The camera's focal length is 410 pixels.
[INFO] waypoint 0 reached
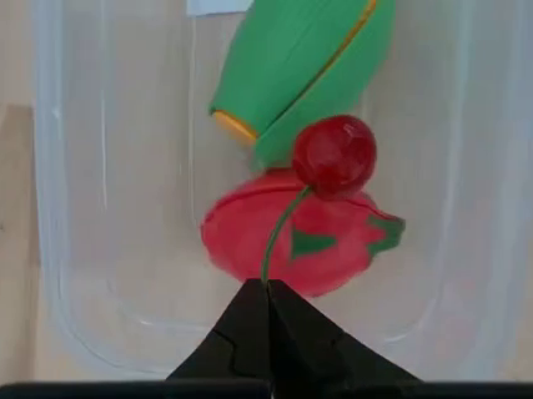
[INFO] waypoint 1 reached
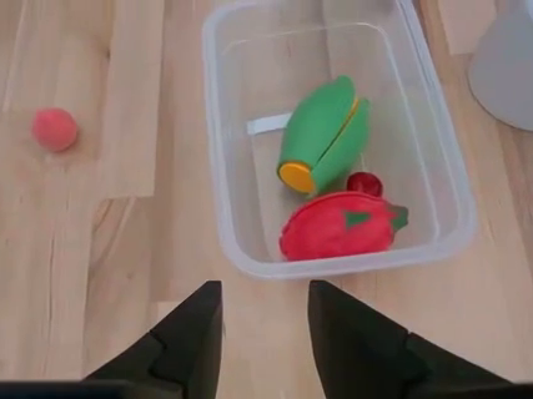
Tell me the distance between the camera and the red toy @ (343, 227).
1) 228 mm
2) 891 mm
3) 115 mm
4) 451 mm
1
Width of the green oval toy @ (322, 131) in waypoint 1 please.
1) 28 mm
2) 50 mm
2
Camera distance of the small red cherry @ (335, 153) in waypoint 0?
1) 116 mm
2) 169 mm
1
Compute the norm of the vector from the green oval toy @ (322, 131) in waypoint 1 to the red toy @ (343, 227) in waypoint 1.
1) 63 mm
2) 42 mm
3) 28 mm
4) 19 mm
1
